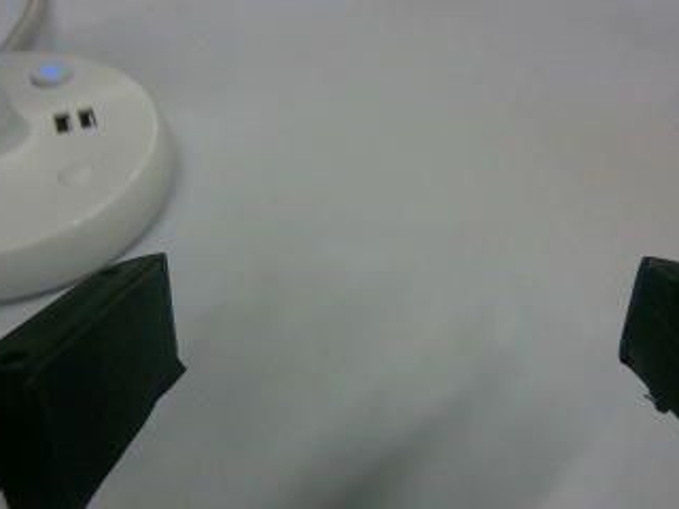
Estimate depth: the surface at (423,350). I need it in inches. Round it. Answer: 7 in from the camera.
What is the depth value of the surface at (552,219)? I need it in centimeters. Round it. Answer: About 22 cm.
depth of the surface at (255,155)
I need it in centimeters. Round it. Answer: Its depth is about 22 cm.
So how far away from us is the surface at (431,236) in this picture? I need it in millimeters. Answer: Approximately 203 mm.
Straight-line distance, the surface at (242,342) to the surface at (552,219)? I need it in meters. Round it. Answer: Roughly 0.15 m in a straight line.
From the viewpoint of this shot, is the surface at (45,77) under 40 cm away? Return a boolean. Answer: true
